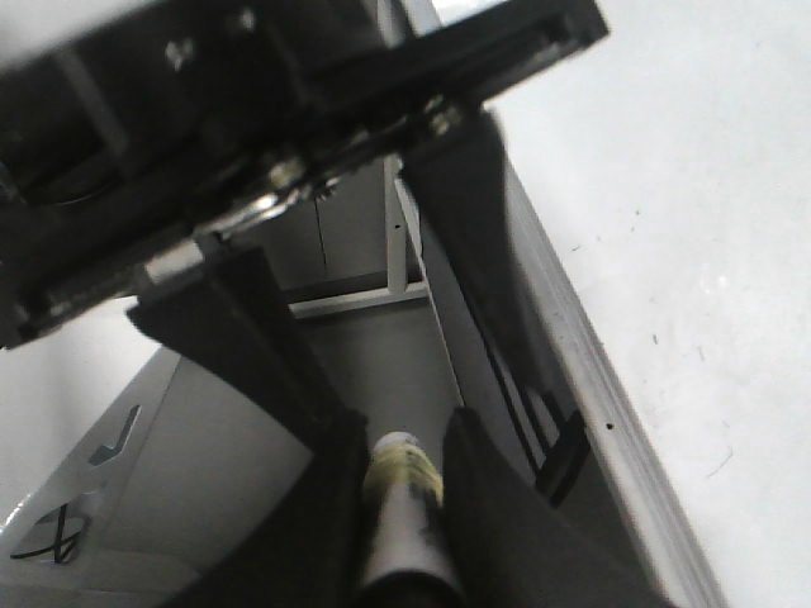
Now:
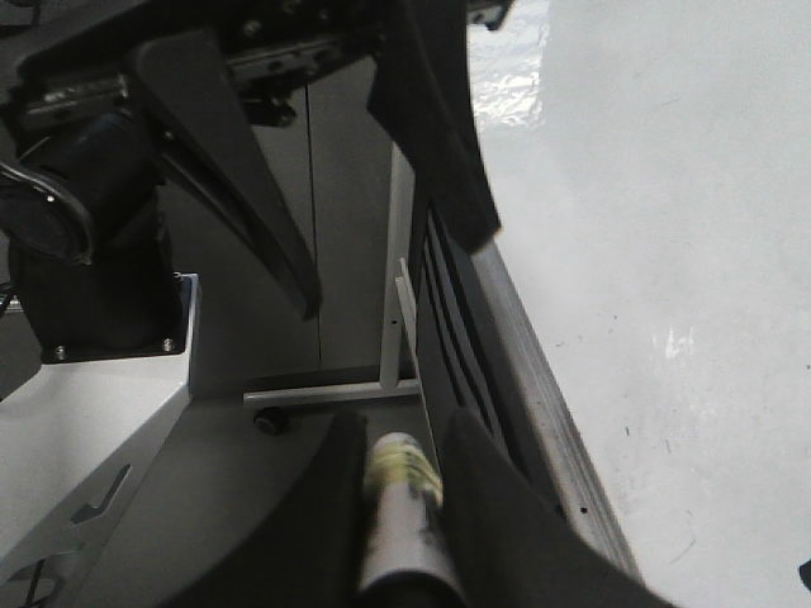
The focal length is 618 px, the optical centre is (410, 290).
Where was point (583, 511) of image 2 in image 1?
[609, 427]
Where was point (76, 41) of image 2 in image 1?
moved
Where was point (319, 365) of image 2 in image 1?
[326, 276]
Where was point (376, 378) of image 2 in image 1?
[385, 283]
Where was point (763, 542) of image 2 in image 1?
out of view
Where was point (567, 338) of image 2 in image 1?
[582, 241]
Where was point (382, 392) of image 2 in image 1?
[391, 297]
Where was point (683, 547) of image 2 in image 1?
[721, 461]
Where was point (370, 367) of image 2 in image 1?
[377, 274]
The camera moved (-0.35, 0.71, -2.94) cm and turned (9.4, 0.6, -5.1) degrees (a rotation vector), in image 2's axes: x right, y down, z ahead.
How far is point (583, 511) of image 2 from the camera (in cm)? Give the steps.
In image 1: (609, 427)
Lens distortion: small
With the camera's turn undone = (609, 427) rotated by (-9.4, -0.6, 5.1) degrees = (594, 556)
Shift in y = 556 − 511 = 45 px
Pixels from centre = 556 − 290 = 266 px
Depth = (focal length × move down − pixels from centre × move ahead) / shift = (618 × 0.71 − 266 × (-2.94)) / 45 = (438.78 − (-782.04)) / 45 = 1220.82 / 45 = 27.1 cm
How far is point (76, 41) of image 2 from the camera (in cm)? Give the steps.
In image 1: it moved, so can't triangulate
Estimated depth ≈ 15.3 cm
